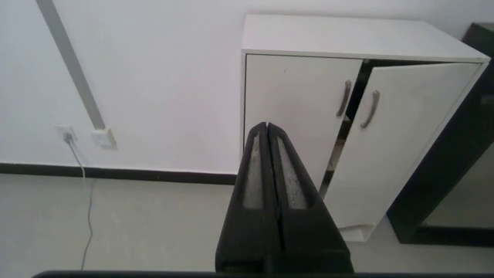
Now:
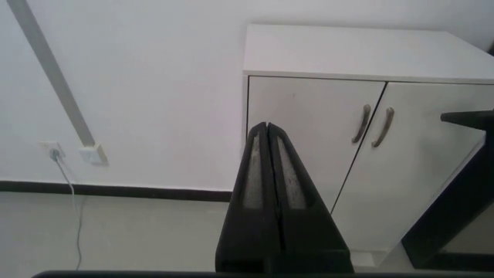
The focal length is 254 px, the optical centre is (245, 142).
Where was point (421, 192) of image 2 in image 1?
[400, 165]
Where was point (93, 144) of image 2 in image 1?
[103, 128]
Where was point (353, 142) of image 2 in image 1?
[337, 115]
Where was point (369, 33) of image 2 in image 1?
[354, 23]
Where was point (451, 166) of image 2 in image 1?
[425, 139]
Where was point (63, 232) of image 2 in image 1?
[75, 211]
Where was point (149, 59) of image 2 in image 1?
[157, 46]
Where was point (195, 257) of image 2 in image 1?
[198, 233]
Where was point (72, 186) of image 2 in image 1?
[83, 169]
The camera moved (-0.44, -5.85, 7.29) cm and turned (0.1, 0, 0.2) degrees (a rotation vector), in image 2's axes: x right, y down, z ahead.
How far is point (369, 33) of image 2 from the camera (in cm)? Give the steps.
Same point in image 1: (354, 23)
Lens distortion: small
Corrected for the turn = (354, 23) rotated by (-0.1, 0, -0.2) degrees = (353, 23)
Parallax in x = 353 - 369 = -16 px
Pixels from centre = 353 - 245 = 108 px
Depth = (focal length * move right - pixels from centre * move ahead) / parallax = (254 * (-0.44) - 108 * 7.29) / (-16) = (-111.76 - 787.32) / (-16) = -899.08 / (-16) = 56.2 cm
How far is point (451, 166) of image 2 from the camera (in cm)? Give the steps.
Same point in image 1: (425, 139)
Lens distortion: small
Corrected for the turn = (425, 139) rotated by (-0.1, 0, -0.2) degrees = (425, 139)
Parallax in y = 139 - 166 = -27 px
Pixels from centre = 139 - 142 = -3 px
Depth = (focal length * move down - pixels from centre * move ahead) / parallax = (254 * (-5.85) - (-3) * 7.29) / (-27) = (-1485.9 - (-21.87)) / (-27) = -1464.03 / (-27) = 54.2 cm
